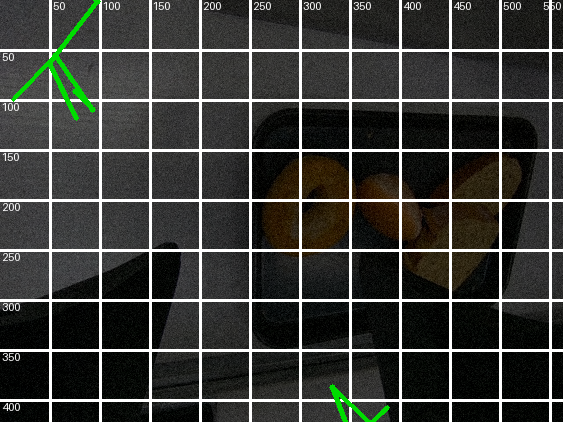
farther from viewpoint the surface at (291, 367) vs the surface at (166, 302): The surface at (291, 367)
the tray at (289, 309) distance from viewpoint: 14.7 inches
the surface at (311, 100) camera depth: 12.7 inches
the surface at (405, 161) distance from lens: 14.6 inches
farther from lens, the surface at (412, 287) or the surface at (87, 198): The surface at (87, 198)
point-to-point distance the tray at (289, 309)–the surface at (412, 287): 11.4 inches
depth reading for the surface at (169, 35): 10.7 inches
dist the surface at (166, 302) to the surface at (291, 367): 12.3 inches
